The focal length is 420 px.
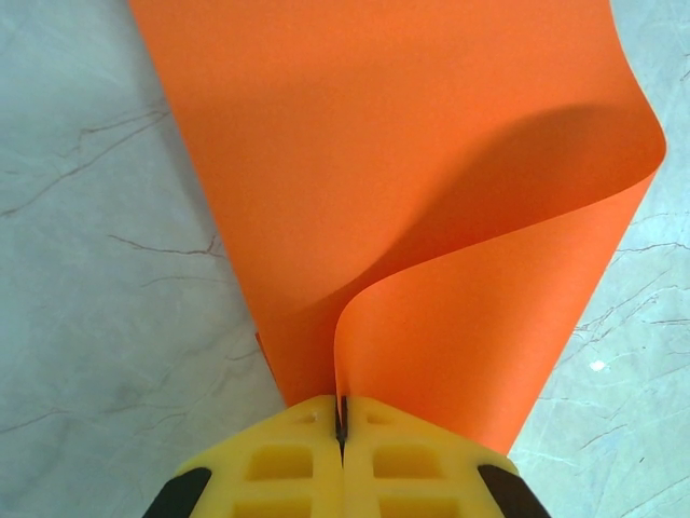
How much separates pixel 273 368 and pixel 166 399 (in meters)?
0.02

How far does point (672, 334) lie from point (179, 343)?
144mm

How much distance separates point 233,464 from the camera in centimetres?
6.4

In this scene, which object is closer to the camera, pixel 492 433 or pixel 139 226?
pixel 139 226

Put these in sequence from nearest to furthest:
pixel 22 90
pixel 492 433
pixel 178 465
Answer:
pixel 22 90 → pixel 178 465 → pixel 492 433

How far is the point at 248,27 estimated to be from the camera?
7.0 centimetres

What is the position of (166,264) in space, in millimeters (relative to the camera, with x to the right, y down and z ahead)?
(-31, 1, 76)

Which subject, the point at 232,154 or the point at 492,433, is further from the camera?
the point at 492,433

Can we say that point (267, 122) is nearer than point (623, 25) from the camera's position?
Yes

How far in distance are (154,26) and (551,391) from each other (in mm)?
126

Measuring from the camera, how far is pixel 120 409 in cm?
7.8

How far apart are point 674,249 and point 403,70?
0.10 meters

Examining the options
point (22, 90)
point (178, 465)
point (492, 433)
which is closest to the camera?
point (22, 90)

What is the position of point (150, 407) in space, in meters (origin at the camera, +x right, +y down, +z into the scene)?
(-0.036, 0.028, 0.080)

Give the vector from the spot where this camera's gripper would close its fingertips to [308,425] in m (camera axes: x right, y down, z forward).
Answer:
(-0.006, -0.005, -0.016)

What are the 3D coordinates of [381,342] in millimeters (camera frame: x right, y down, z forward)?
(9, 18, 91)

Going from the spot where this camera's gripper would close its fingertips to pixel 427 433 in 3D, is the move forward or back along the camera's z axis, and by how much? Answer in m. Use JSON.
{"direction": "back", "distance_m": 0.020}

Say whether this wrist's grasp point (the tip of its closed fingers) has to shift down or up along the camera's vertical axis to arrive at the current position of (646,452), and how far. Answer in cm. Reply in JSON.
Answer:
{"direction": "down", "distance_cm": 2.9}

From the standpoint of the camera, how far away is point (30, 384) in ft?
0.24

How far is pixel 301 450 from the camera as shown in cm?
7.1

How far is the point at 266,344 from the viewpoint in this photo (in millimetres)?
85

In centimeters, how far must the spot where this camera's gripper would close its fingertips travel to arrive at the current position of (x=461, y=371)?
2.9

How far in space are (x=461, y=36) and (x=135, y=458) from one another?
0.344 feet

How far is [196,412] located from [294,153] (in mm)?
54

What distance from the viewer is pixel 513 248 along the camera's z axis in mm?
96

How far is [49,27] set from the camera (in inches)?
2.46

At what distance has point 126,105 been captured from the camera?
2.68 inches
